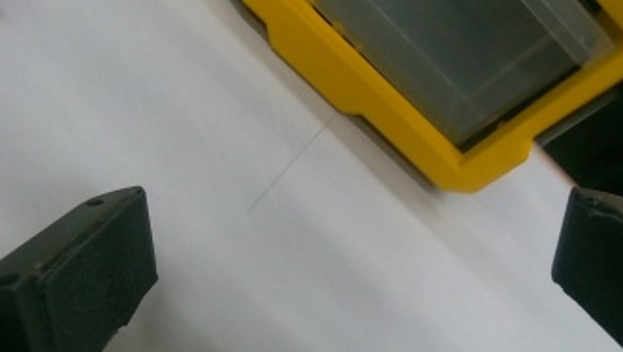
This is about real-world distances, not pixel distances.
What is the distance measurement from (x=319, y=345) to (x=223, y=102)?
100mm

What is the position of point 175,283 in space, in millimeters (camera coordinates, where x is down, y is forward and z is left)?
(31, 116, 38)

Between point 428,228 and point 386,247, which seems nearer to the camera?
point 386,247

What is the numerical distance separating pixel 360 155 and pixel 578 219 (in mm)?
129

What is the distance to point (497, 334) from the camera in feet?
0.622

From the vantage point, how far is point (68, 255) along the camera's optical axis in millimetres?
60

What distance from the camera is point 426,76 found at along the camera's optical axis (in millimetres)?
199

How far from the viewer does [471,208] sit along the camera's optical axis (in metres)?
0.242

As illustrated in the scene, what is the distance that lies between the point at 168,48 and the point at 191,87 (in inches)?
0.81

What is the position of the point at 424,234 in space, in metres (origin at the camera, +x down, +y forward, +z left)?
(0.029, 0.199, -0.055)

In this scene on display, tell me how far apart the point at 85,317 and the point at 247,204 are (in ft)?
0.280

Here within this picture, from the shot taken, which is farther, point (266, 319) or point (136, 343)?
point (266, 319)

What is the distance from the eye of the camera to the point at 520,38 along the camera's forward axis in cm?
17.2

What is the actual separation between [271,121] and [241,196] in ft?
0.149

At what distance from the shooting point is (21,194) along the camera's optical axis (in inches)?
4.16

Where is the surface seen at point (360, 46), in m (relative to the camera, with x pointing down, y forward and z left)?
(-0.064, 0.204, -0.024)

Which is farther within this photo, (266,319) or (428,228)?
(428,228)

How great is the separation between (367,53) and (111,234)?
6.42 inches

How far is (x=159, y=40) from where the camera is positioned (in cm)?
16.6

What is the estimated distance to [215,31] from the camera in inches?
7.55

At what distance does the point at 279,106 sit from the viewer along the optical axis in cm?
18.9

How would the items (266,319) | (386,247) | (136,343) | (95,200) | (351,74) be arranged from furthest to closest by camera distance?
1. (351,74)
2. (386,247)
3. (266,319)
4. (136,343)
5. (95,200)

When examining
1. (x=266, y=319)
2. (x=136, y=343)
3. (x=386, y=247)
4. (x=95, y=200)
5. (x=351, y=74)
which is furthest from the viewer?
(x=351, y=74)
